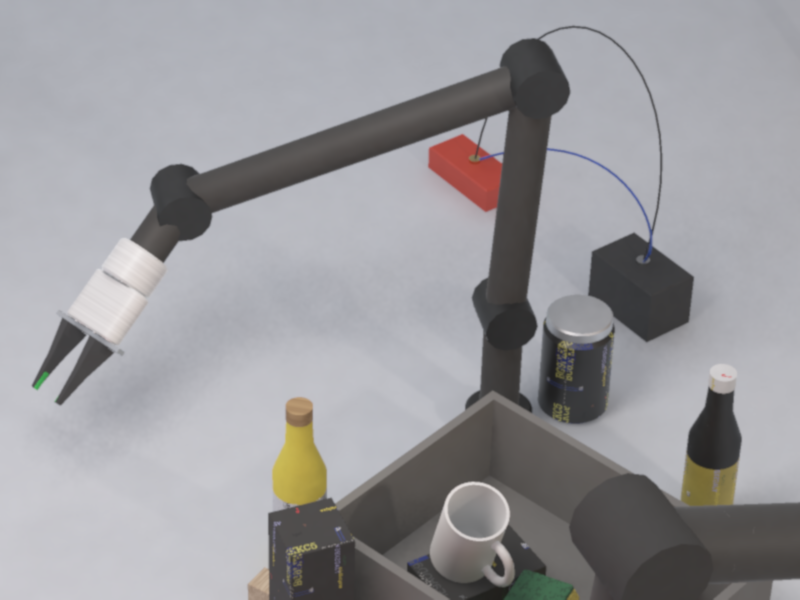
Operator: Please tell me the depth of the bottle at x=713, y=445 as seen from the camera.
Options: 4.11 m | 2.81 m | 1.92 m | 1.31 m
Robot: 2.81 m
Operator: Estimate the camera's range to the mug at x=472, y=535.
Options: 1.81 m | 2.78 m
Robot: 2.78 m
Operator: Tell me the distance from the viewpoint to the jar at x=576, y=359.
Options: 2.99 m | 1.52 m
Robot: 2.99 m
Operator: Check: the surface at x=797, y=346 nearer than 2 m to camera?
Options: No | Yes
Robot: No
Operator: What's the z-distance of the surface at x=604, y=458 from the camera?
Options: 2.83 m | 1.85 m
Robot: 2.83 m
